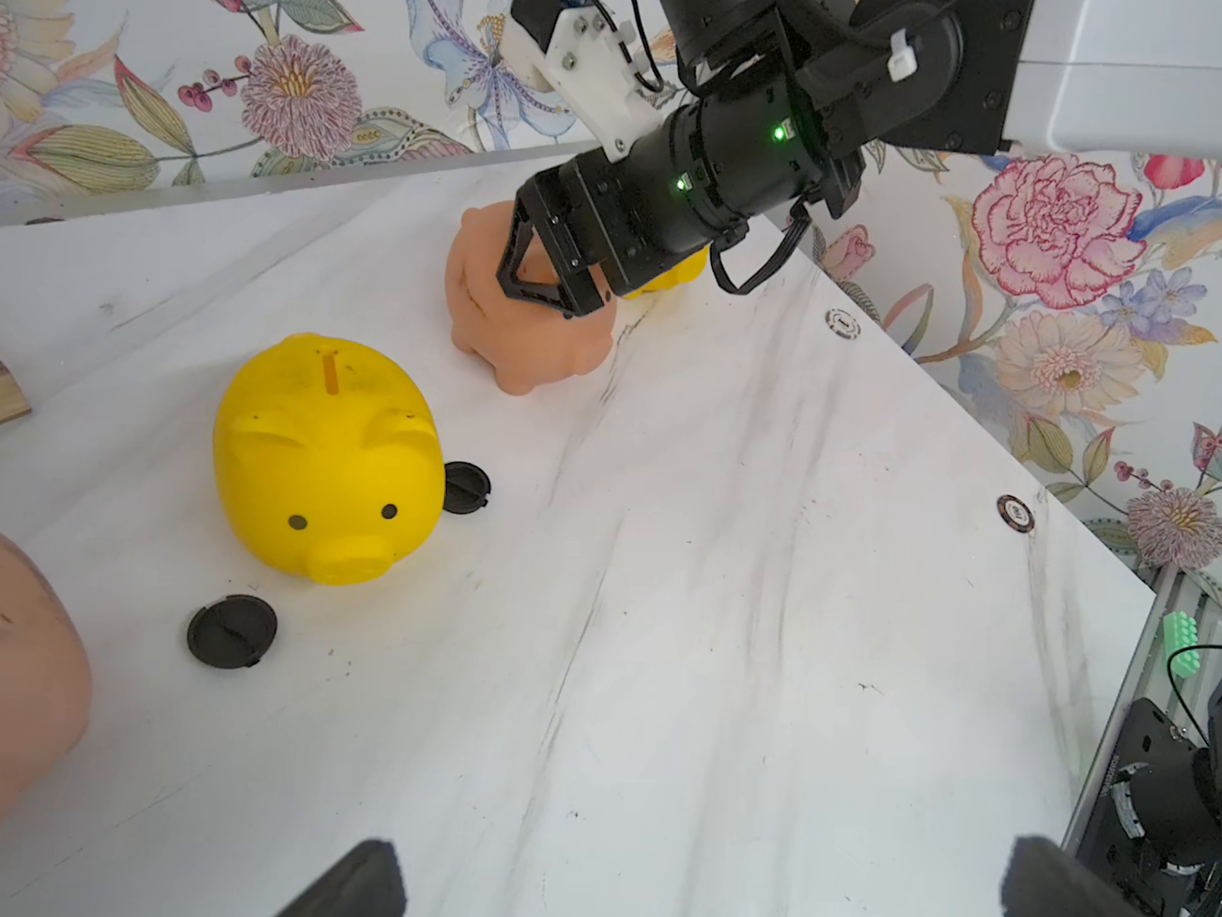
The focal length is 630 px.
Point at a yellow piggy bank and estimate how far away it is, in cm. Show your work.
Position in the image: (330, 465)
Endpoints: (218, 489), (435, 429)
Apparent size = √((435 − 218)² + (489 − 429)²) = 225 px
True size ≈ 9.5 cm
Depth = focal length × true size / apparent size = 630 × 9.5 / 225 = 26.6 cm
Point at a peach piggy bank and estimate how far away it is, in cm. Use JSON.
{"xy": [542, 348], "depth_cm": 41.2}
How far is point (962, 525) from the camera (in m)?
0.57
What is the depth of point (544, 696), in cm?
35.0
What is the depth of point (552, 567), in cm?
39.4
